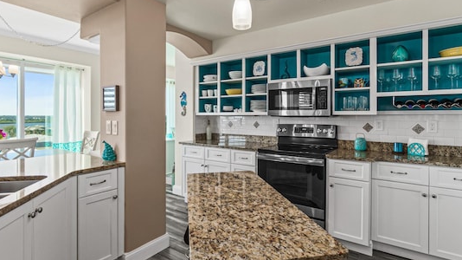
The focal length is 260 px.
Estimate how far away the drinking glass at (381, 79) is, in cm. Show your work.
Endpoints: (381, 70), (381, 91)
Real size ~ 24.0 cm
Size in pixels = 91 - 70 = 21 px
Depth = focal length * real size / size in pixels = 260 * 24.0 / 21 = 297.1 cm
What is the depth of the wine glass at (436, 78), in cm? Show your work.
Endpoints: (438, 66), (434, 87)
Real size ~ 21.8 cm
Size in pixels = sqrt((438 - 434)**2 + (87 - 66)**2) = 21 px
Depth = focal length * real size / size in pixels = 260 * 21.8 / 21 = 269.9 cm
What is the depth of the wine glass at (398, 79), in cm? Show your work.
Endpoints: (398, 68), (396, 91)
Real size ~ 24.6 cm
Size in pixels = sqrt((398 - 396)**2 + (91 - 68)**2) = 23 px
Depth = focal length * real size / size in pixels = 260 * 24.6 / 23 = 278.1 cm
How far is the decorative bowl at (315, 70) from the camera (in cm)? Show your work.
Endpoints: (303, 71), (329, 68)
Real size ~ 31.7 cm
Size in pixels = sqrt((329 - 303)**2 + (71 - 68)**2) = 26 px
Depth = focal length * real size / size in pixels = 260 * 31.7 / 26 = 317.0 cm
